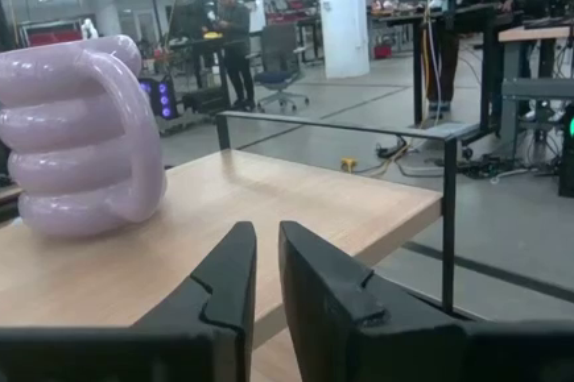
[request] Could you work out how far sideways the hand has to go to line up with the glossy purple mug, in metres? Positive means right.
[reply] -0.086
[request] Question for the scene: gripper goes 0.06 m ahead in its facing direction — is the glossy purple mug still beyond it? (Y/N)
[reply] Y
